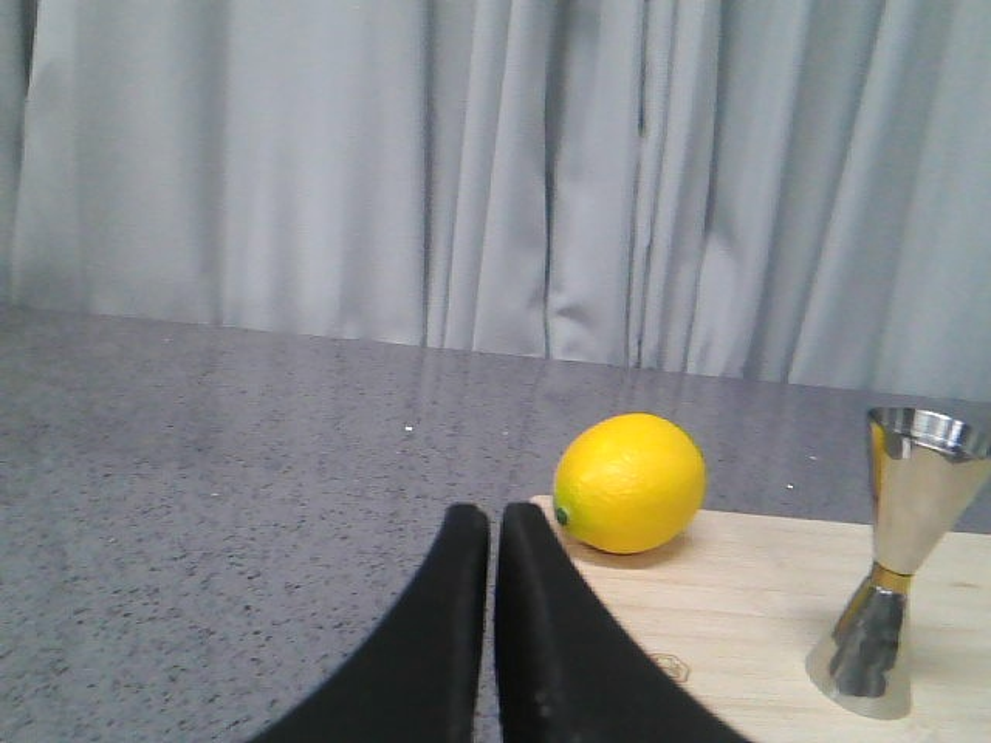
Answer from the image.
Operator: How far should the jaws open to grab the lemon? A rough figure will do.
Robot: A gripper closing on the lemon needs an opening of about 3 inches.
